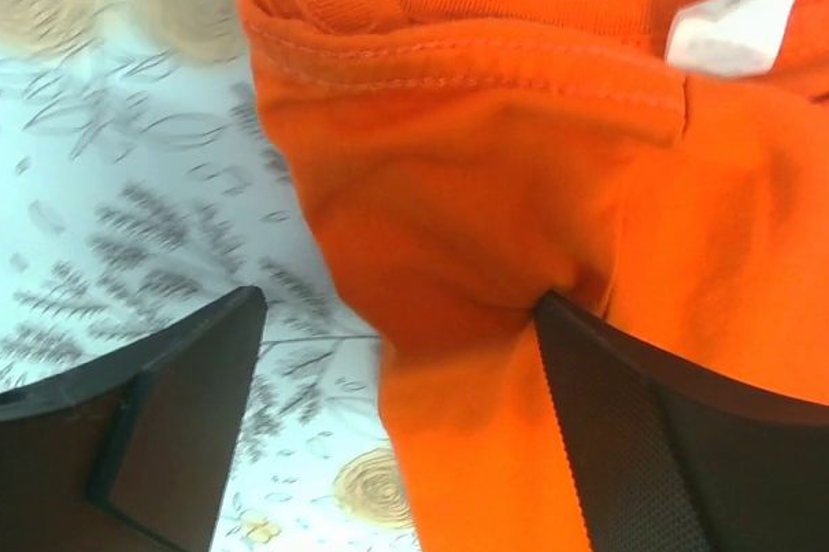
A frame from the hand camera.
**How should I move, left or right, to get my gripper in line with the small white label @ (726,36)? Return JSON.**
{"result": "right"}

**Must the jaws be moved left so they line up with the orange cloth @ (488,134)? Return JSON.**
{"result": false}

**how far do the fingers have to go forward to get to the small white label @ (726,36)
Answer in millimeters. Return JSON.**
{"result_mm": 27}

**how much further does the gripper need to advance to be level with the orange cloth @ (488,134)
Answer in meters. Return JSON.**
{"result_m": 0.016}

